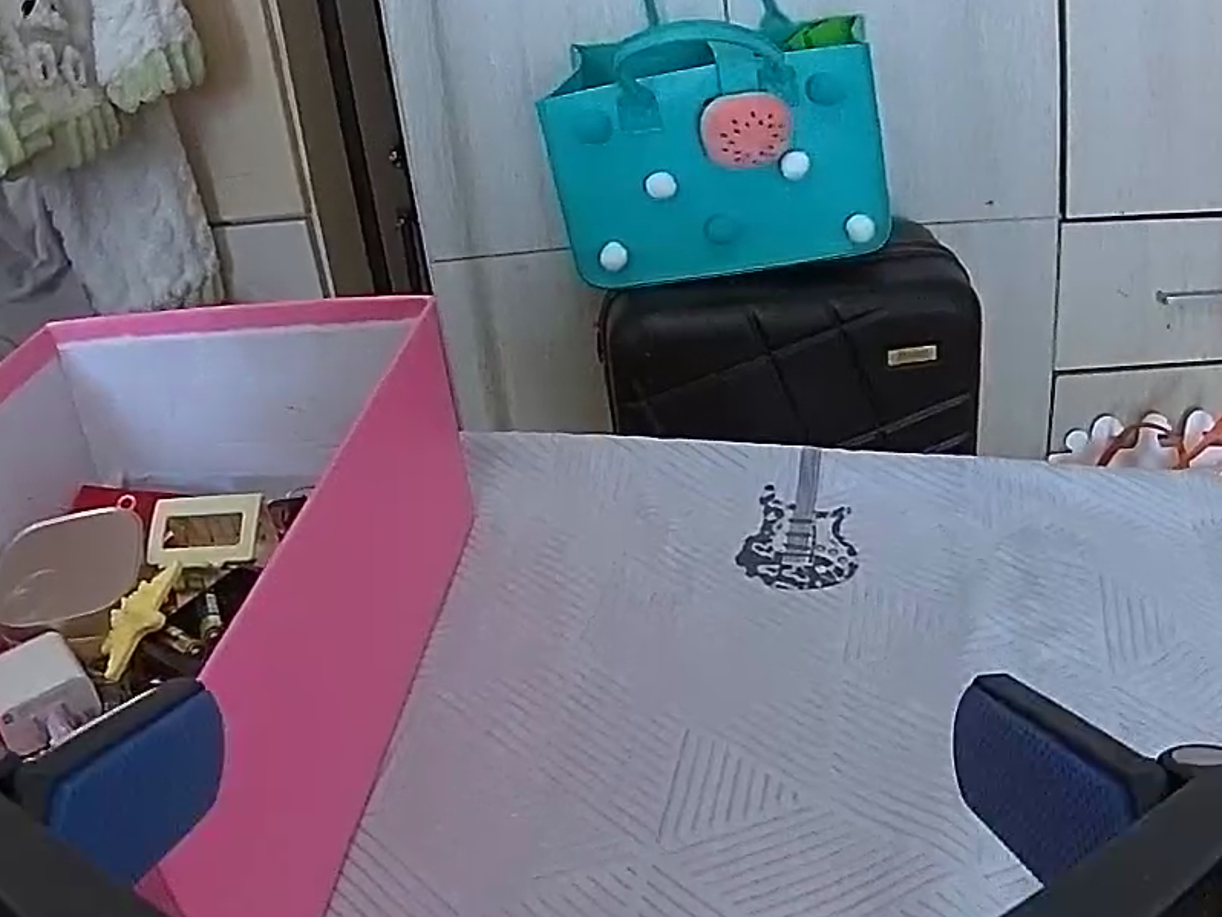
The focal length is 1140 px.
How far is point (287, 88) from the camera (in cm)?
131.5
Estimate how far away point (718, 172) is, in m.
1.011
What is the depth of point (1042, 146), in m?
1.148
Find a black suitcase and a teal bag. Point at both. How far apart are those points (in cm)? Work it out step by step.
Black suitcase: at (852, 352), depth ≈ 103.7 cm
Teal bag: at (706, 152), depth ≈ 100.1 cm
Gap across the image ≈ 22.5 cm
Depth gap = 103.7 - 100.1 = 3.6 cm
Distance = √(gap across the image² + depth gap²) = √(22.5² + 3.6²) = 22.8 cm
